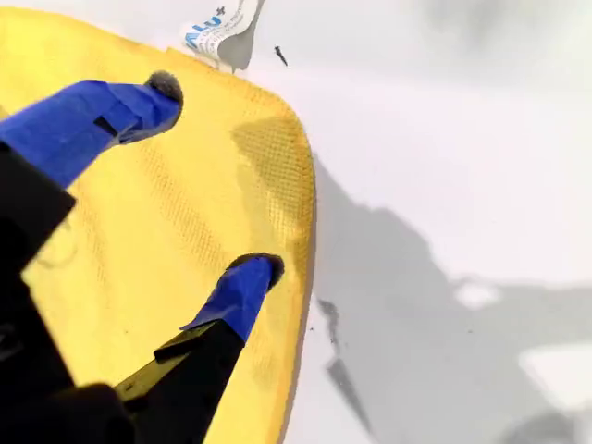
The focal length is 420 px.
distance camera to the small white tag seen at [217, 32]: 16.4 cm.
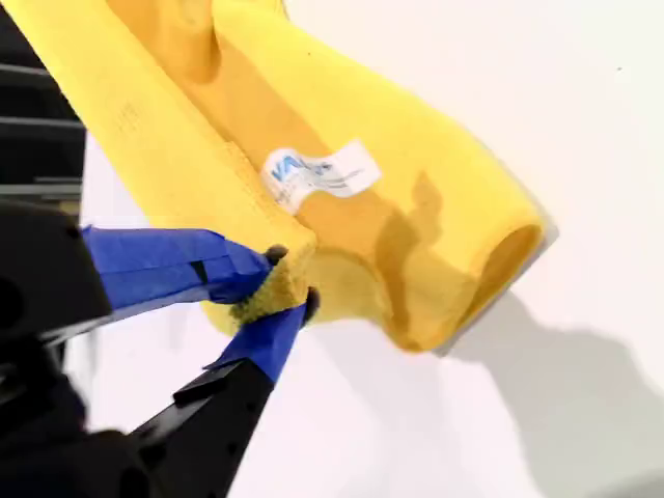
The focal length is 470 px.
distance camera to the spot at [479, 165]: 16.7 cm.
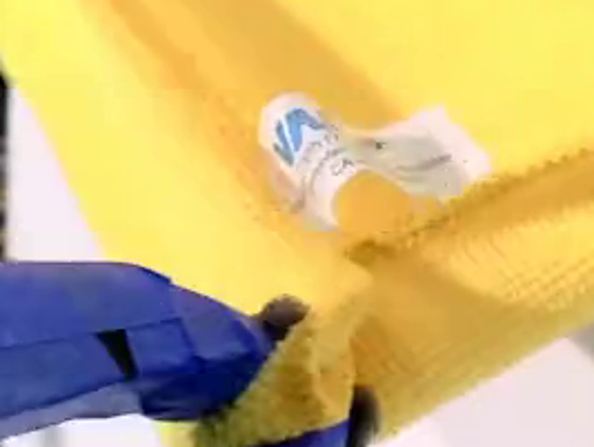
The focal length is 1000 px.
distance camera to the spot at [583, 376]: 24.7 cm.
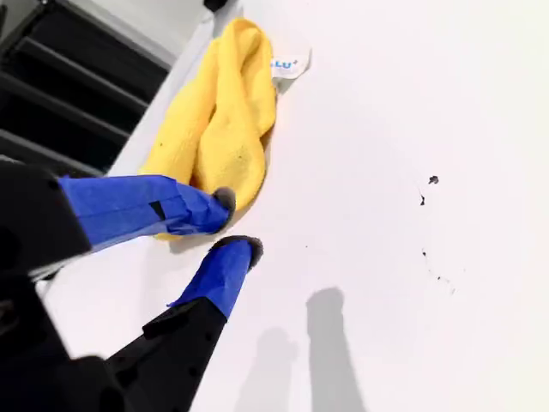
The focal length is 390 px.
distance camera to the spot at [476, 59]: 15.4 cm.
